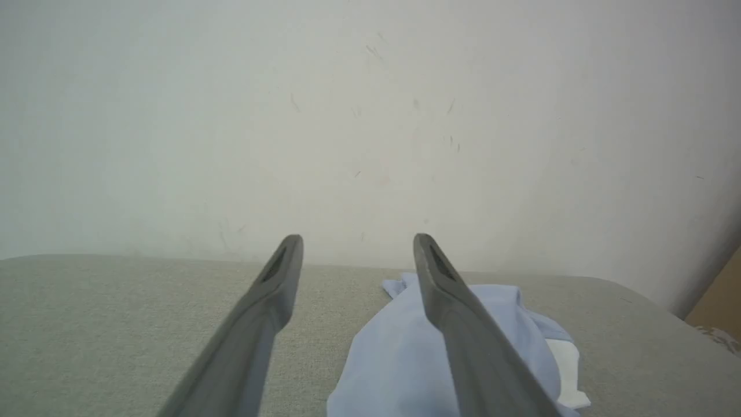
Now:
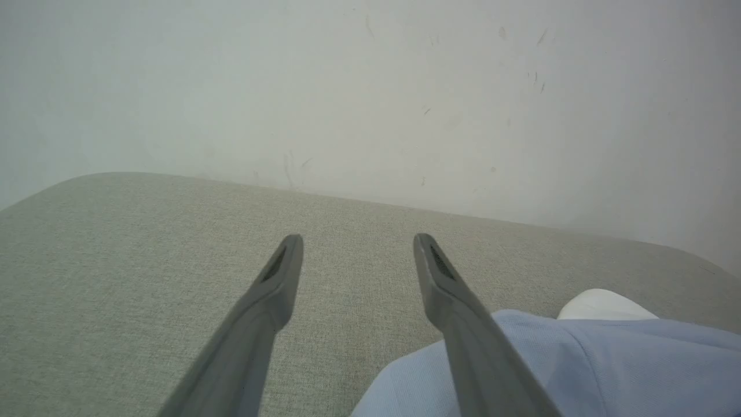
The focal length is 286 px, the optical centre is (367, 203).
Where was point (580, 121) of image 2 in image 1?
[496, 173]
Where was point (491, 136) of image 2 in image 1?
[420, 192]
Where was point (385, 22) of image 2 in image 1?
[311, 97]
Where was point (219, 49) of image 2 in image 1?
[146, 123]
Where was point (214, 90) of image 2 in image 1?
[141, 161]
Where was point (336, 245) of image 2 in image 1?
hidden
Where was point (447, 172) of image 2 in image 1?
[384, 226]
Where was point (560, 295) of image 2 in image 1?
hidden
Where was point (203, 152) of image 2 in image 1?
[129, 223]
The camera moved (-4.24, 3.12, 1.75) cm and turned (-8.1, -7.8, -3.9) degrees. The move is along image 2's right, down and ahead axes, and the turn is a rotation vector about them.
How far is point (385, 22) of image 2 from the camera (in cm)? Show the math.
Same point in image 1: (311, 97)
Lens distortion: small
With the camera's turn undone = (311, 97) rotated by (8.1, 7.8, 3.9) degrees = (357, 48)
Disparity in x = 357 - 385 = -28 px
Pixels from centre = 357 - 367 = -10 px
Depth = (focal length · move right - pixels from centre · move ahead) / disparity = (286 · (-4.24) - (-10) · 1.75) / (-28) = (-1212.64 - (-17.5)) / (-28) = -1195.14 / (-28) = 42.7 cm
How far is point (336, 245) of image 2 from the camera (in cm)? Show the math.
Same point in image 1: hidden, so can't triangulate
Estimated depth ≈ 30.3 cm
